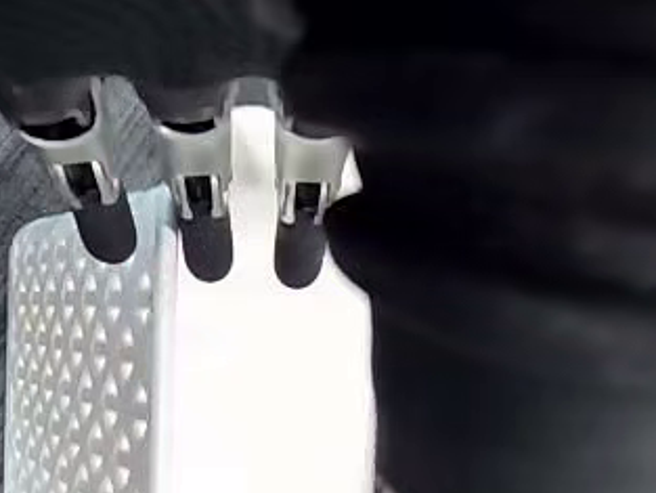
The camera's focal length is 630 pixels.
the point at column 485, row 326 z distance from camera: 6.3cm
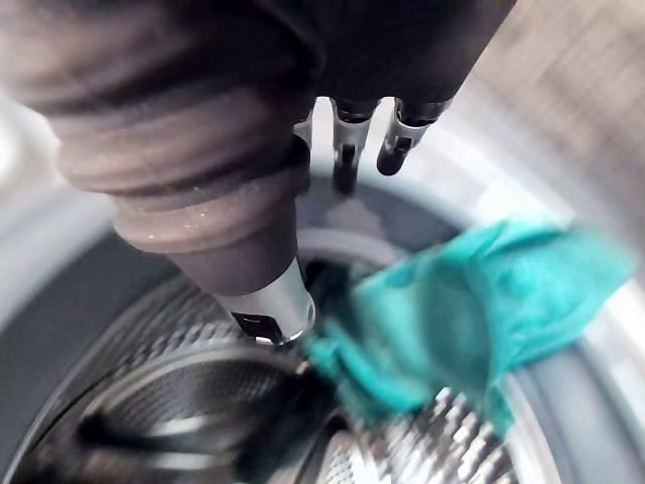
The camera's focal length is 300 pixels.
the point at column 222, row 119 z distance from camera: 5.3cm
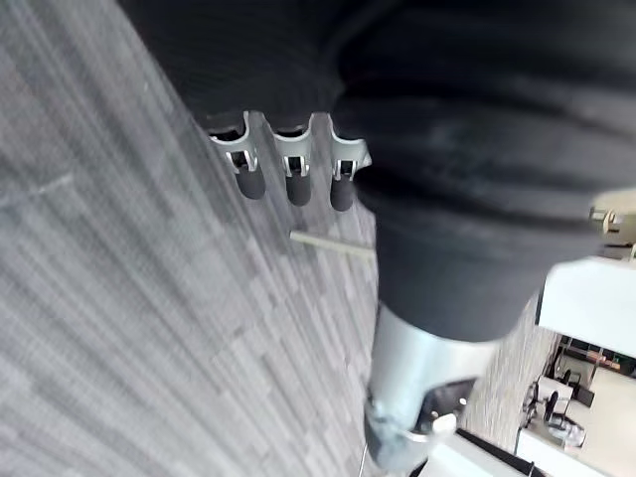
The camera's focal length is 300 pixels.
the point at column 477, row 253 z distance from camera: 6.3cm
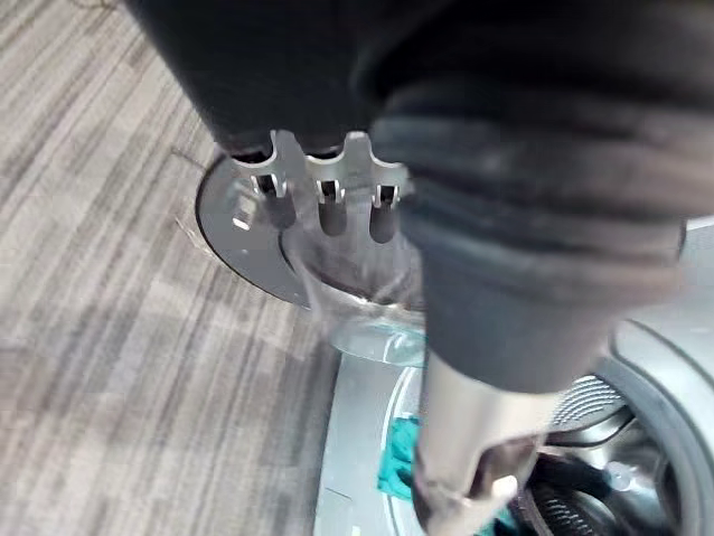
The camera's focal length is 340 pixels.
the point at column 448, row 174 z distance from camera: 6.3cm
